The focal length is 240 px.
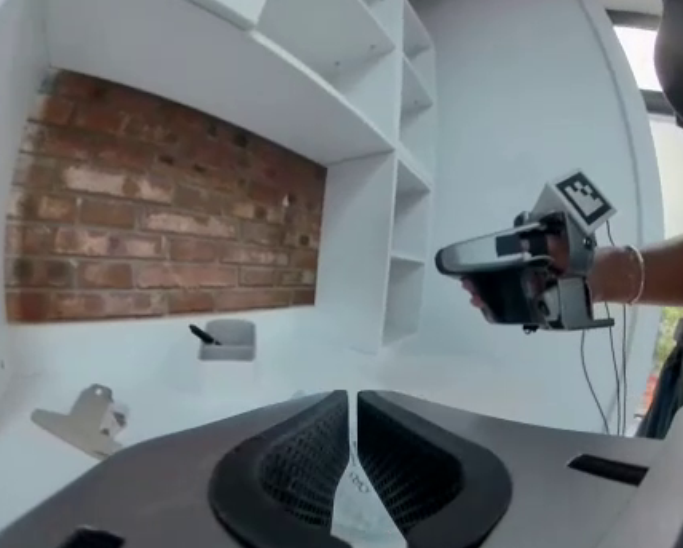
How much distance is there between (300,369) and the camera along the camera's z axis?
0.458 metres

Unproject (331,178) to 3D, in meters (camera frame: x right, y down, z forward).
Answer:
(-0.030, -0.279, 0.675)

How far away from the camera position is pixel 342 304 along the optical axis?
25.22 inches

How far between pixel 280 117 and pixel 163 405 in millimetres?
551

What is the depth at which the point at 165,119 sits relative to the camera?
40.3 cm

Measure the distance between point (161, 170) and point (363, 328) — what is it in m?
0.590

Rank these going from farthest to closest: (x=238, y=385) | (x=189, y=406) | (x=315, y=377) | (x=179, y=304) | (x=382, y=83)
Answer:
(x=382, y=83) > (x=179, y=304) > (x=315, y=377) > (x=238, y=385) > (x=189, y=406)

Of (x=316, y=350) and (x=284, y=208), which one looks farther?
(x=284, y=208)

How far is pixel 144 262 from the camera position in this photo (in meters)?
0.424

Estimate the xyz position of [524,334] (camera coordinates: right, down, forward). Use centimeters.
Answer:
(60.9, 20.4, 68.2)

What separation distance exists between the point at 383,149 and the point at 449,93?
567 mm

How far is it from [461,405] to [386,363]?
204 mm

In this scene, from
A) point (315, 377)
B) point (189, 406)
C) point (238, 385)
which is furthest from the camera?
point (315, 377)

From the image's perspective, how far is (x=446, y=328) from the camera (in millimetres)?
788

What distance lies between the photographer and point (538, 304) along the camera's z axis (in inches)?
7.95

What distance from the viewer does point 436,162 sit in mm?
815

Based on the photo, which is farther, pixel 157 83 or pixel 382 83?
pixel 382 83

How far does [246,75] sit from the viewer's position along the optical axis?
1.031 feet

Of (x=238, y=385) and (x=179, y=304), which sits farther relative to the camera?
(x=179, y=304)

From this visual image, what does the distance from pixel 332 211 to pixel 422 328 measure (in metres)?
0.500

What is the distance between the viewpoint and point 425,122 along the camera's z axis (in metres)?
0.765

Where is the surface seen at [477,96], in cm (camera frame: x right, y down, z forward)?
(52.3, -68.5, 73.3)

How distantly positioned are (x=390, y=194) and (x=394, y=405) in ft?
1.763
